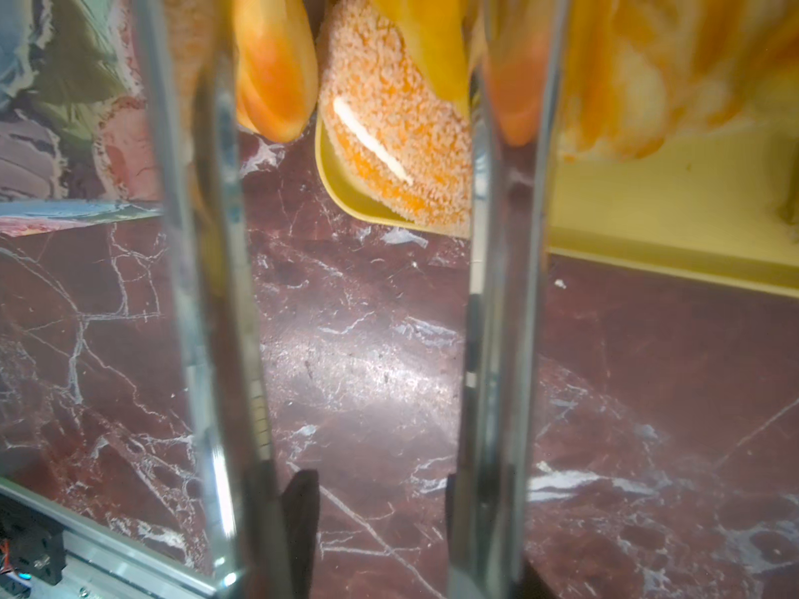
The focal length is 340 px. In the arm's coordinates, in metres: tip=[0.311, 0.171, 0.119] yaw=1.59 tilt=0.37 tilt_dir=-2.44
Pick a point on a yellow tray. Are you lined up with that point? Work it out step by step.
Yellow tray: pixel (679, 210)
Going straight down, the gripper lands at: (426, 353)
Gap right in the image: about 0.110 m
Gap up in the image: about 0.075 m
Image right, in the arm's axes = (cos(yaw), sin(yaw)) = (cos(1.59), sin(1.59)) = (-0.019, 1.000)
Image up, in the arm's axes = (-sin(yaw), cos(yaw)) = (-1.000, -0.019)
Move = gap right * image right + gap up * image up = 0.110 * (-0.019, 1.000) + 0.075 * (-1.000, -0.019) = (-0.077, 0.109) m
Goal = tip + move = (0.311, 0.171) + (-0.077, 0.109) = (0.234, 0.280) m
Length of the move = sqrt((-0.077)^2 + 0.109^2) = 0.133 m
Lined up (within 0.02 m)? 0.133 >= 0.02, so no
